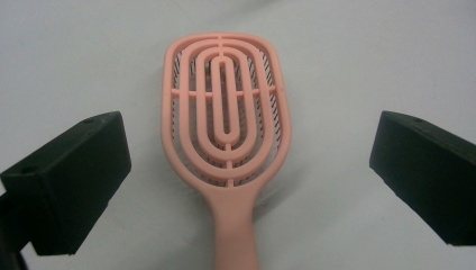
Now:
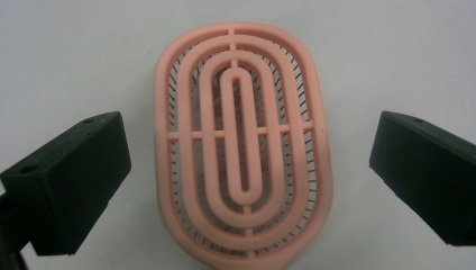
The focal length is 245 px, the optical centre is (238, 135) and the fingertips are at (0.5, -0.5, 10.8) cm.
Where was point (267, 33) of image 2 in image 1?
[245, 38]
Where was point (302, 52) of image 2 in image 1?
[269, 48]
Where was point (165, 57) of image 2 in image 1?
[170, 50]
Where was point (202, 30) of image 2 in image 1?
[198, 36]
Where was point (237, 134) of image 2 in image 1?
[222, 95]
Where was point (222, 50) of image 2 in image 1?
[213, 46]
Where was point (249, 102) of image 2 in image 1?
[231, 76]
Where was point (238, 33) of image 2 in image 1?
[224, 37]
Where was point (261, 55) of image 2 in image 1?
[240, 50]
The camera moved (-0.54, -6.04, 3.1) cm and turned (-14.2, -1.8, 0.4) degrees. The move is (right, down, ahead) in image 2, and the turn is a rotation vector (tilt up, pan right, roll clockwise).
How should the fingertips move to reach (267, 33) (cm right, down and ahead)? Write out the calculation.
Match in image 1: (245, 38)
Lens distortion: small
Without the rotation = (245, 38) rotated by (14.2, 1.8, -0.4) degrees = (253, -42)
Shift in y = -42 - 33 = -75 px
Pixels from centre = -42 - 135 = -177 px
Depth = (focal length · move down - pixels from centre · move ahead) / shift = (245 · (-6.04) - (-177) · 3.1) / (-75) = (-1479.8 - (-548.7)) / (-75) = -931.1 / (-75) = 12.4 cm
Right of the camera = (x - centre x) · depth / focal length = (267 - 238) · 12.4 / 245 = 1.5 cm
Down from the camera = (y - centre y) · depth / focal length = (33 - 135) · 12.4 / 245 = -5.2 cm
From the fingertips = (right, down, depth) - fingertips = (1.5, -5.2, 12.4) - (0.5, -0.5, 10.8) = (1.0, -4.7, 1.6) cm
Would closing now pinch that exact spot? no
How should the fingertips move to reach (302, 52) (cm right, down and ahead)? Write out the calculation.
Match in image 1: (269, 48)
Lens distortion: small
Without the rotation = (269, 48) rotated by (14.2, 1.8, -0.4) degrees = (281, -30)
Shift in y = -30 - 52 = -82 px
Pixels from centre = -30 - 135 = -165 px
Depth = (focal length · move down - pixels from centre · move ahead) / shift = (245 · (-6.04) - (-165) · 3.1) / (-82) = (-1479.8 - (-511.5)) / (-82) = -968.3 / (-82) = 11.8 cm
Right of the camera = (x - centre x) · depth / focal length = (302 - 238) · 11.8 / 245 = 3.1 cm
Down from the camera = (y - centre y) · depth / focal length = (52 - 135) · 11.8 / 245 = -4.0 cm
From the fingertips = (right, down, depth) - fingertips = (3.1, -4.0, 11.8) - (0.5, -0.5, 10.8) = (2.6, -3.5, 1.0) cm
Would closing now pinch that exact spot? no
